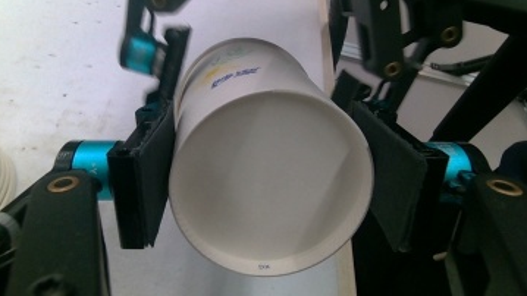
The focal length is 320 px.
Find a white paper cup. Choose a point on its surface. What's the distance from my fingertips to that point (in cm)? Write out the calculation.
Where the fingertips would meet: at (260, 140), depth ~ 11.4 cm
White paper cup: at (270, 183), depth ~ 8.3 cm
Ahead = object depth - fingertip depth = 8.3 - 11.4 = -3.1 cm
Right of the fingertips ~ 0.0 cm
Down from the fingertips ~ 0.9 cm
Distance = sqrt(ahead**2 + right**2 + down**2) = sqrt((-3.1)**2 + 0.0**2 + 0.9**2) = 3.2 cm
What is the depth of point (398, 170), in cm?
8.0
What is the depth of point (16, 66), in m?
0.244
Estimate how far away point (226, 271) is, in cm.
18.0
